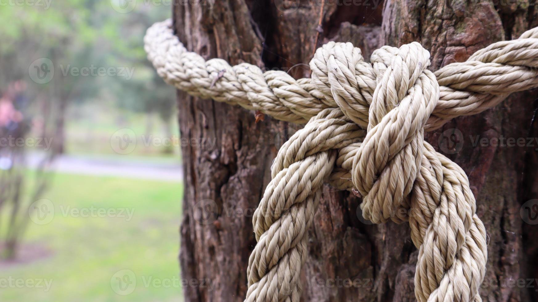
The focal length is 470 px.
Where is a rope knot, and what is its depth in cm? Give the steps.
Position in the image: (395, 129)
Endpoints: (375, 223), (411, 43)
Apparent size = √((411 − 375)² + (223 − 43)²) = 184 px
Actual size ≈ 12.0 cm
Depth = focal length × actual size / apparent size = 470 × 12.0 / 184 = 30.7 cm
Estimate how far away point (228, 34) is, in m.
0.373
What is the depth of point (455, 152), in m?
0.338
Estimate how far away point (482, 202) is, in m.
0.337
